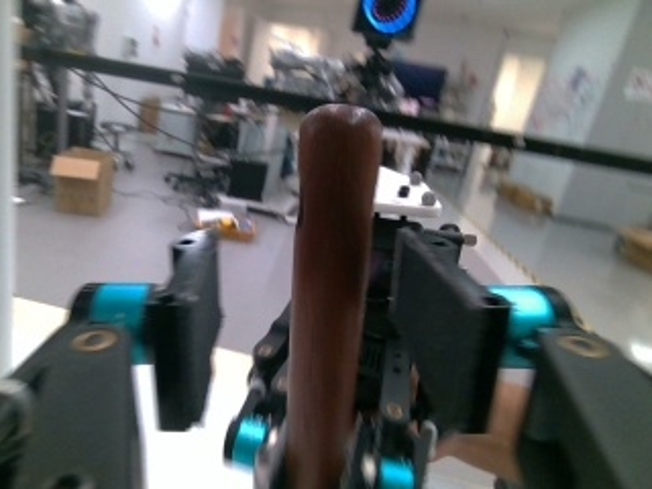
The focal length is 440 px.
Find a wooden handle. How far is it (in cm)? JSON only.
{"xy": [341, 127], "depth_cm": 8.8}
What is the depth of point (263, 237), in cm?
316.6
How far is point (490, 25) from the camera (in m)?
4.878
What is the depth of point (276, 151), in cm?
382.2
